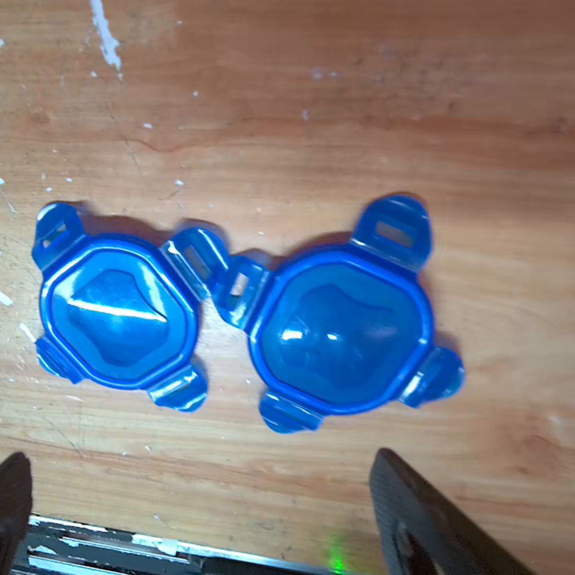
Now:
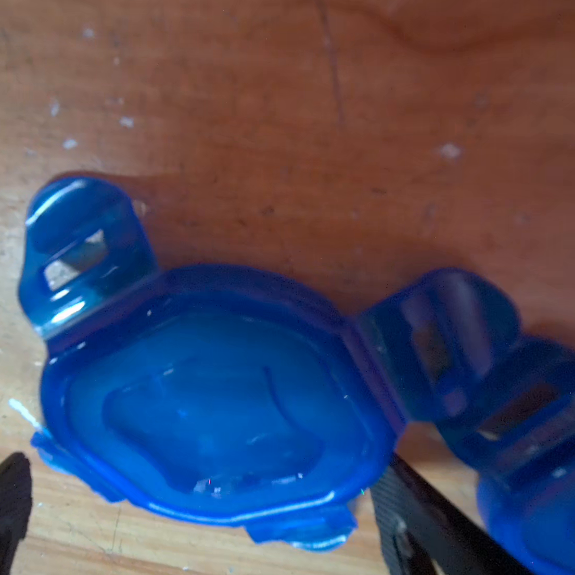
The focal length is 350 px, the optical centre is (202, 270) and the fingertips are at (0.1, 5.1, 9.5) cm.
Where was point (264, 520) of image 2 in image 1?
[155, 381]
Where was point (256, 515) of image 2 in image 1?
[150, 377]
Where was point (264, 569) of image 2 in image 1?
[169, 443]
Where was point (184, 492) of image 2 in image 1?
[111, 363]
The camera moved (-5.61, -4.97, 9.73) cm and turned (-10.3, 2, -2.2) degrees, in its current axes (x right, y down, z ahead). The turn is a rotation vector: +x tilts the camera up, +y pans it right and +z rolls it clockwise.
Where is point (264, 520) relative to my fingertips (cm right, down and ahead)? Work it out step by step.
Match in image 1: (155, 381)
Lens distortion: small
Without the rotation = (155, 381) rotated by (10.3, -2, 2.2) degrees = (142, 313)
Parallax in y = 313 - 520 = -207 px
Pixels from centre = 313 - 270 = 43 px
Depth = (focal length × move down - pixels from centre × move ahead) / parallax = (350 × (-4.97) - 43 × 9.73) / (-207) = (-1739.5 - 418.39) / (-207) = -2157.89 / (-207) = 10.4 cm
Right of the camera ≈ 1.8 cm
Down from the camera ≈ 6.9 cm
Offset = (right, down, depth) - fingertips = (1.8, 6.9, 10.4) - (0.1, 5.1, 9.5) = (1.7, 1.8, 0.9) cm
If I closed now, would that point be between the fingertips? no
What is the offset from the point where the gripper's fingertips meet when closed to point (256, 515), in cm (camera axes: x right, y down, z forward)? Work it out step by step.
Match in image 1: (150, 377)
Lens distortion: small
Without the rotation = (150, 377) rotated by (10.3, -2, 2.2) degrees = (137, 309)
Parallax in y = 309 - 515 = -206 px
Pixels from centre = 309 - 270 = 39 px
Depth = (focal length × move down - pixels from centre × move ahead) / parallax = (350 × (-4.97) - 39 × 9.73) / (-206) = (-1739.5 - 379.47) / (-206) = -2118.97 / (-206) = 10.3 cm
Right of the camera ≈ 1.6 cm
Down from the camera ≈ 6.7 cm
Offset = (right, down, depth) - fingertips = (1.6, 6.7, 10.3) - (0.1, 5.1, 9.5) = (1.5, 1.6, 0.8) cm
If I closed now, would that point be between the fingertips? no
